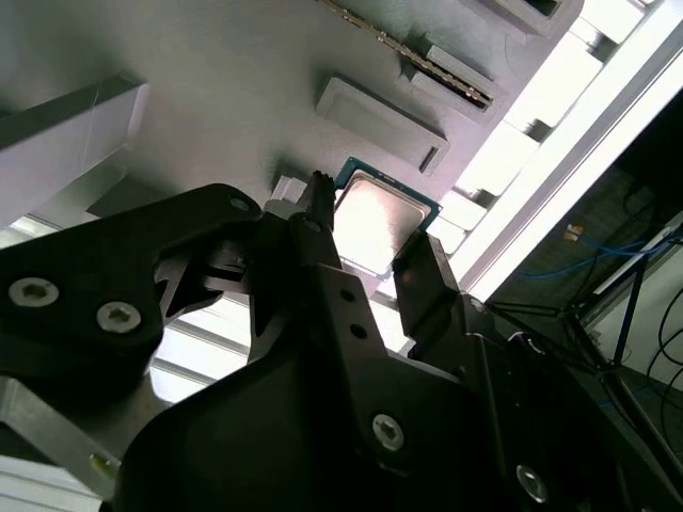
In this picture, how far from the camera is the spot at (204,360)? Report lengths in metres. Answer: Approx. 0.281 metres.
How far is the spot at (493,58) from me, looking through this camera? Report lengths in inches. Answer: Approx. 6.8 inches.
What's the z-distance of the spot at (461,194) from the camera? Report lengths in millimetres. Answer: Approx. 214 millimetres.
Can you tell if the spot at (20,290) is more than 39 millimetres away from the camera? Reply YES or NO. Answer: YES.
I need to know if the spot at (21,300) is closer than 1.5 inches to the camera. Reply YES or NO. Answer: NO.
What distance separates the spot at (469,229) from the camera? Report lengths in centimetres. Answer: Approx. 22.5 centimetres.
